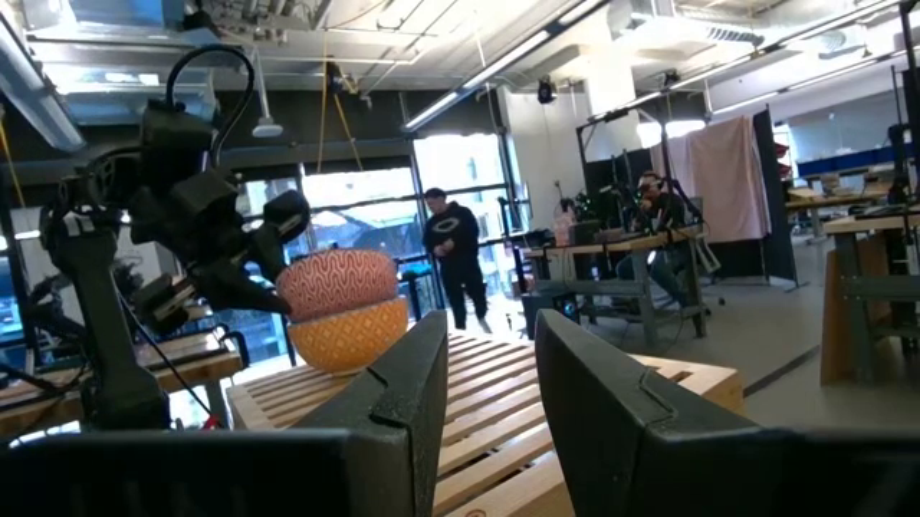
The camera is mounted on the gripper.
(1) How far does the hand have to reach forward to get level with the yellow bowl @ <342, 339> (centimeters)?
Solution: 27.6
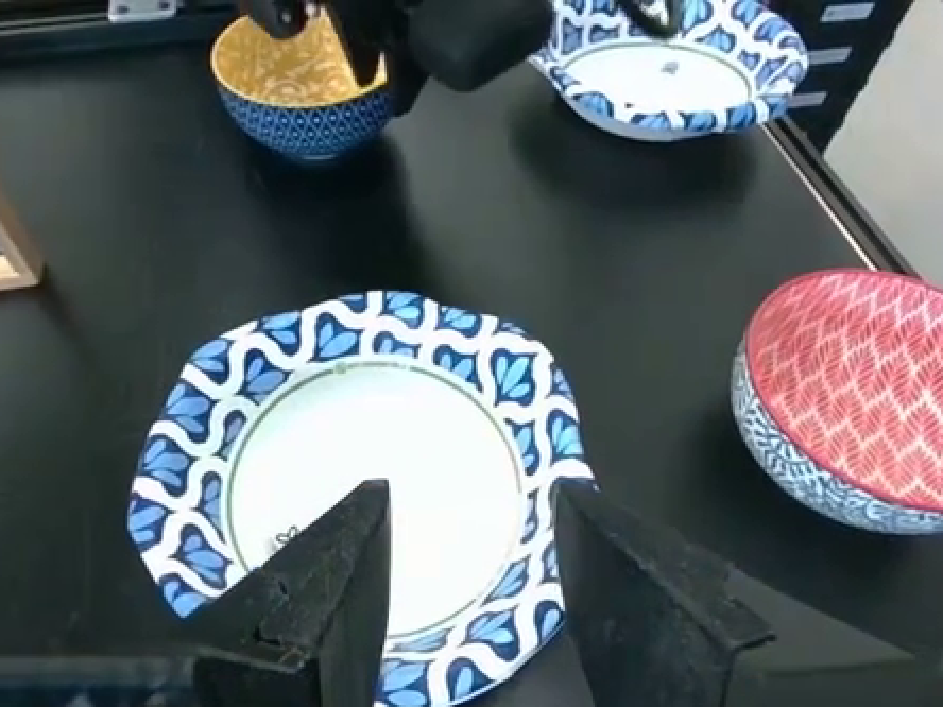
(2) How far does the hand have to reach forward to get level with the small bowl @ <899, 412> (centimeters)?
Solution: 20.2
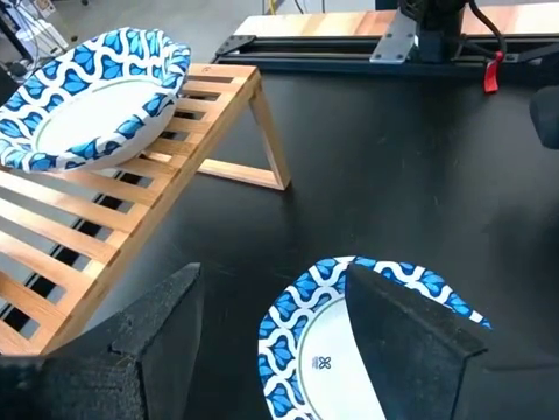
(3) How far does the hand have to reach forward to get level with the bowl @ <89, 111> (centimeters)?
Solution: 29.4
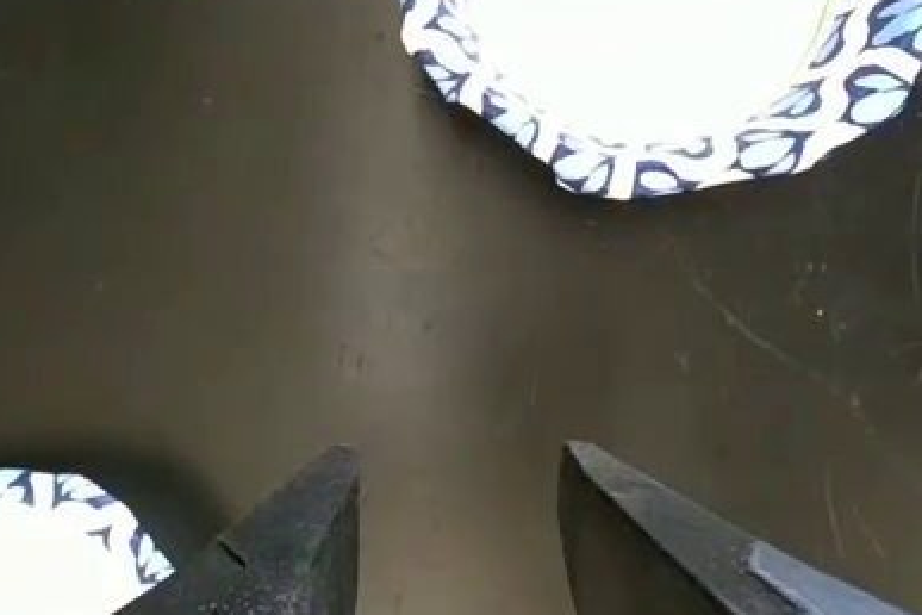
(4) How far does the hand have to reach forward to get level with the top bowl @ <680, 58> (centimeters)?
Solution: 20.5
